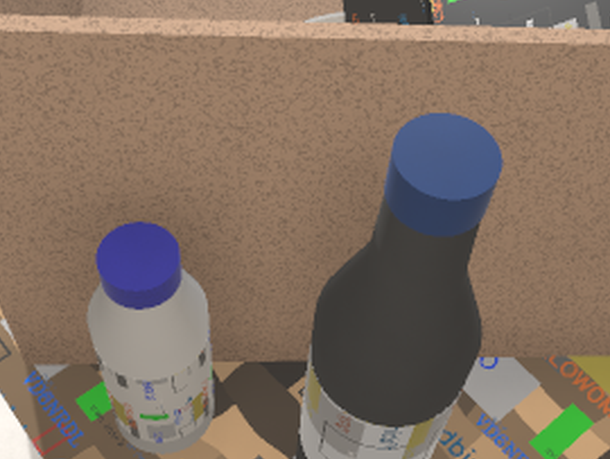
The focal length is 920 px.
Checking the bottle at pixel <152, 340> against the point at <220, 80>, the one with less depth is the point at <220, 80>.
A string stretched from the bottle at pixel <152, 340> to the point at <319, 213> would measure 8.1 centimeters.
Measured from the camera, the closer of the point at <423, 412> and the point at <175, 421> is the point at <423, 412>.
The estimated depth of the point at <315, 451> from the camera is 37.9 centimeters.
